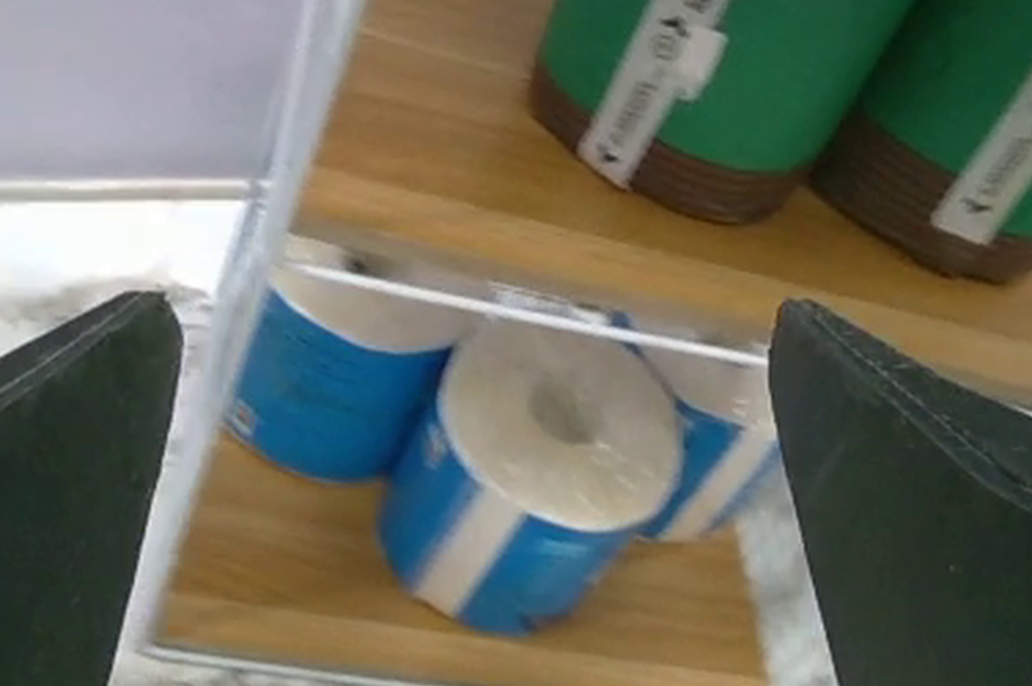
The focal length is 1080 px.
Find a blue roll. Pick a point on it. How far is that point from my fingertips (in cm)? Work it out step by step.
Where the fingertips would meet: pixel (457, 330), depth: about 14.9 cm
Blue roll: pixel (542, 456), depth: about 44.0 cm
Forward = object depth - fingertip depth = 44.0 - 14.9 = 29.1 cm
Right of the fingertips: about 2.2 cm
Down from the fingertips: about 8.9 cm
Straight-line distance = sqrt(forward^2 + right^2 + down^2) = sqrt(29.1^2 + 2.2^2 + 8.9^2) = 30.5 cm
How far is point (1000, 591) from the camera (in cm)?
7.9
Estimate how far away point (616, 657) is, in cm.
50.0
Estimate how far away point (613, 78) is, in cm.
34.0
